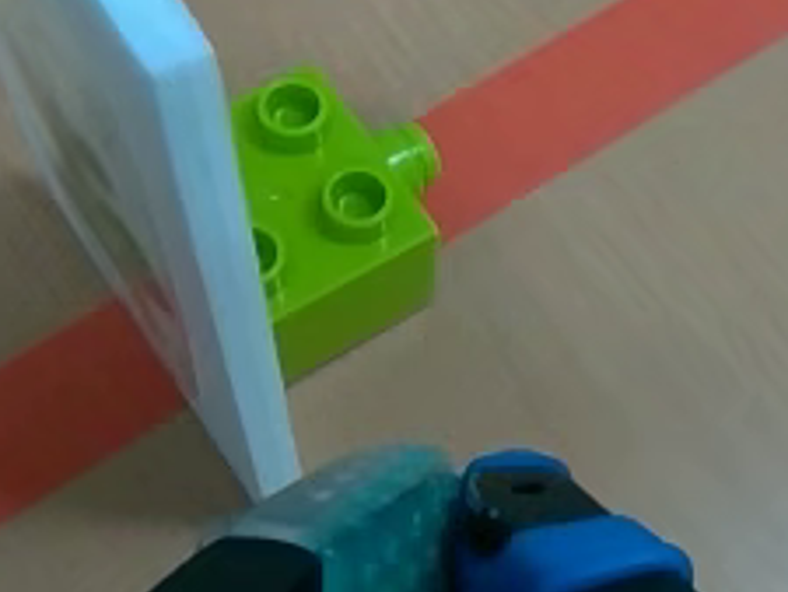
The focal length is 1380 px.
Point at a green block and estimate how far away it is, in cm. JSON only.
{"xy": [344, 232], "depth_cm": 18.0}
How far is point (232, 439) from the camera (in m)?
0.173
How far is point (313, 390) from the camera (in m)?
0.199
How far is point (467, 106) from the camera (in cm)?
21.7
